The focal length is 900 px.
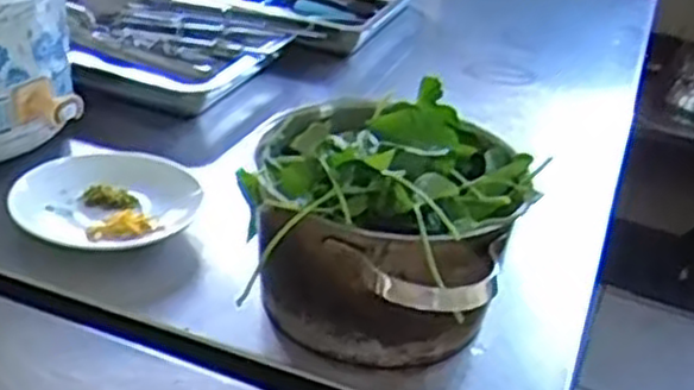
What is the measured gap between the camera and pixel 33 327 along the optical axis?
0.623 metres

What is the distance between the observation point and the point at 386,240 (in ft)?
1.843

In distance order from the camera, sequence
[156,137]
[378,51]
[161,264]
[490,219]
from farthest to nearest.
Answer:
[378,51], [156,137], [161,264], [490,219]

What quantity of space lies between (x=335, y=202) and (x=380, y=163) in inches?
1.53

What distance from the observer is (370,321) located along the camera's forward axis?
605 mm

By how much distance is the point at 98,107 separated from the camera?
956mm

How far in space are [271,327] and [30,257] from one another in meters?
0.201

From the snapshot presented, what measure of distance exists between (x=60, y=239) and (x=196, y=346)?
0.149 m

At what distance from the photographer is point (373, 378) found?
24.82 inches

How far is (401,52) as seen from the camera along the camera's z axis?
3.946 ft

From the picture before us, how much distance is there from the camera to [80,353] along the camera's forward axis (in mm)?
607

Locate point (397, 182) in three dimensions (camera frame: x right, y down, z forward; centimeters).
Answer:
(3.2, -0.8, 57.5)

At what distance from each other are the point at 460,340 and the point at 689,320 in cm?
194.9

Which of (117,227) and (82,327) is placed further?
(117,227)

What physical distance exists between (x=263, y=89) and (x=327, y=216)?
1.585ft

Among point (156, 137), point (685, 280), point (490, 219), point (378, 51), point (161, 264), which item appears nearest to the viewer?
point (490, 219)

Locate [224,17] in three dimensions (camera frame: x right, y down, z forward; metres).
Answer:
(-0.143, -0.206, 1.037)

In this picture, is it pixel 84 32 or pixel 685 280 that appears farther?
pixel 685 280

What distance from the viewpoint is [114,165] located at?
785mm

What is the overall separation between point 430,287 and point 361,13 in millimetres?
672

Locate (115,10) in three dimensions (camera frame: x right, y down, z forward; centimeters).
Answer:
(-26.5, -21.2, 102.2)

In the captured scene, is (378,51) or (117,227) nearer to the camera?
(117,227)

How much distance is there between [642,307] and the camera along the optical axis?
2.404 m
